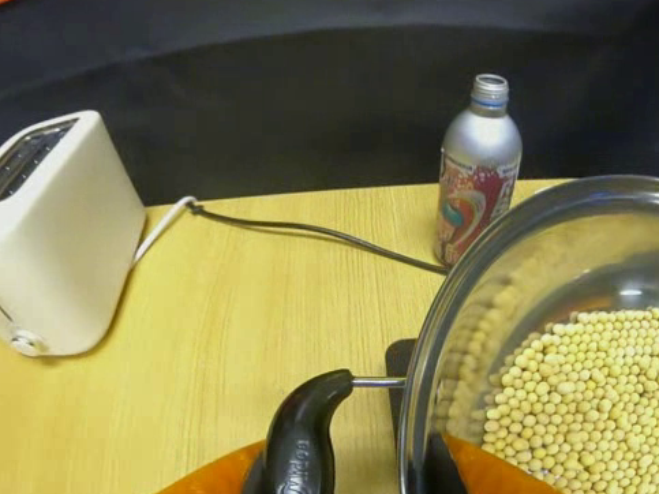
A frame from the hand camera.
- Euclidean the spot at column 528, row 270–the pot at pixel column 637, row 382: 0.091m
- the pot at pixel column 637, row 382 camera range: 0.168m
- Distance (the spot at column 370, row 115, the spot at column 107, row 434): 0.492m
- the spot at column 590, row 381 → the spot at column 646, row 189 length: 0.111m
- measured depth of the spot at column 128, row 270: 0.411m
- sensor-to-spot at column 590, row 381 distance: 0.174m
- the spot at column 646, row 189 z-depth: 0.170m
